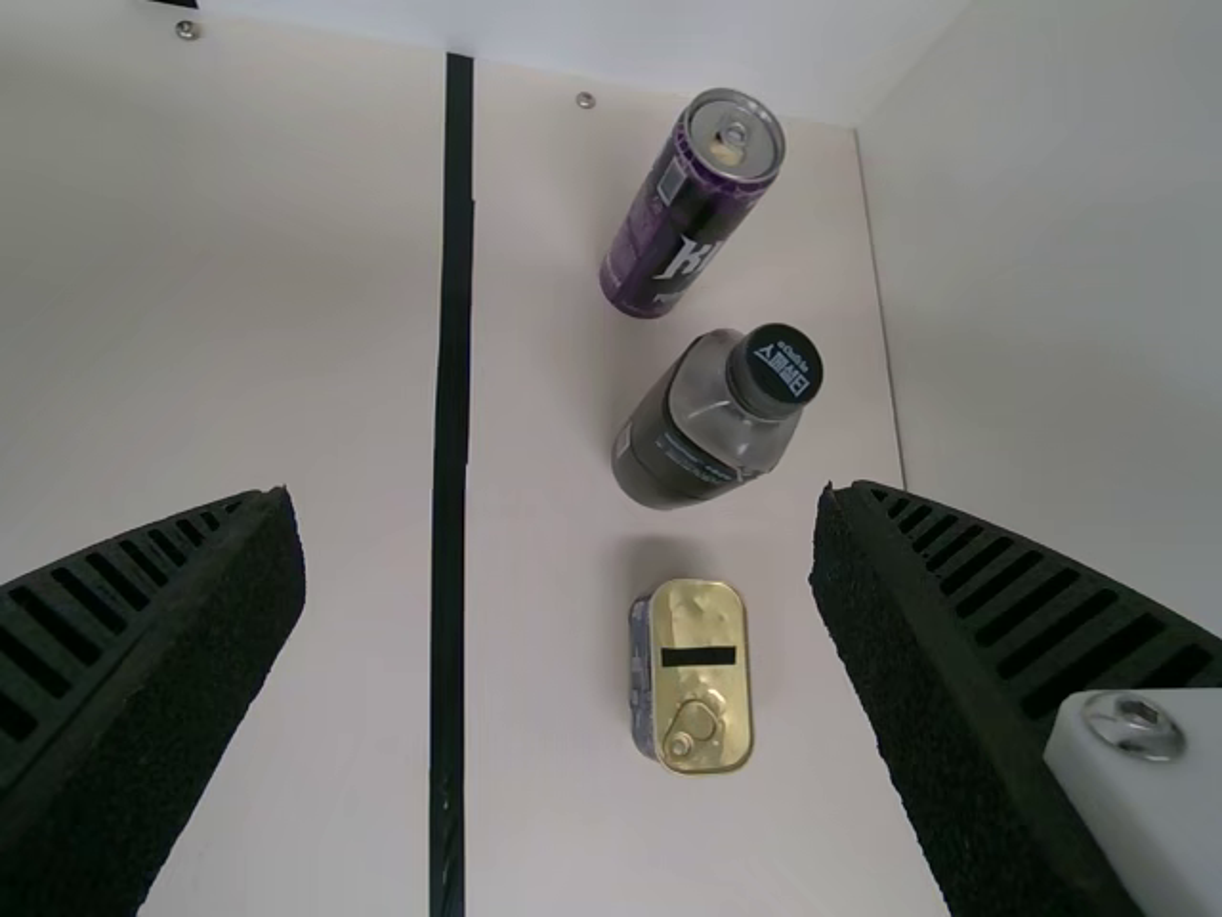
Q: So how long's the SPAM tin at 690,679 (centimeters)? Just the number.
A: 10.0
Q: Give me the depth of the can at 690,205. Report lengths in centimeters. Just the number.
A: 38.3
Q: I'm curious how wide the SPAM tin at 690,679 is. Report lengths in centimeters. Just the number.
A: 6.5
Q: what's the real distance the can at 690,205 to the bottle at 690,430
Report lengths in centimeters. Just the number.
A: 12.0
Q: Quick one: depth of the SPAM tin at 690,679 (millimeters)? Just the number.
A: 398
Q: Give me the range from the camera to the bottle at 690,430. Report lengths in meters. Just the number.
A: 0.355
